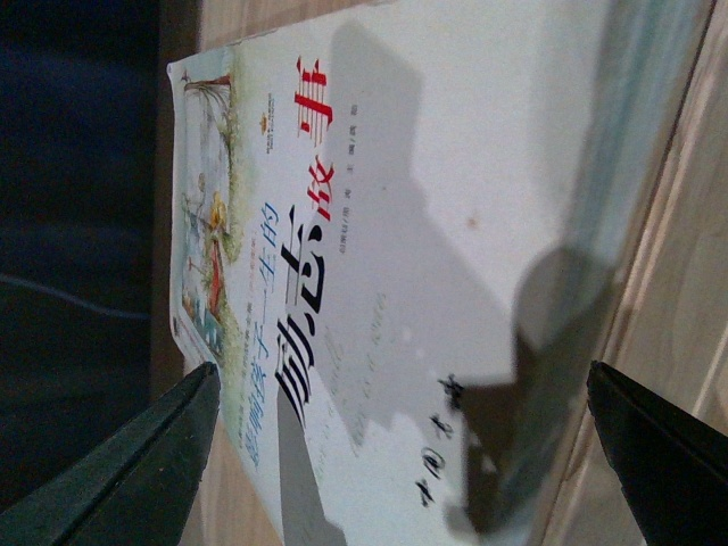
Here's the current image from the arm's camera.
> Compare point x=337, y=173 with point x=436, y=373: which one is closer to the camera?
point x=436, y=373
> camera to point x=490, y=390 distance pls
~3.0 inches
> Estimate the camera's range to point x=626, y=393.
~3.4 inches
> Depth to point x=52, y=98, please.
~15.6 inches
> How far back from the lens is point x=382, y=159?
~3.6 inches
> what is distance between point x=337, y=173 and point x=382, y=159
~0.7 inches
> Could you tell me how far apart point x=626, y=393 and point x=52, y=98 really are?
~19.0 inches
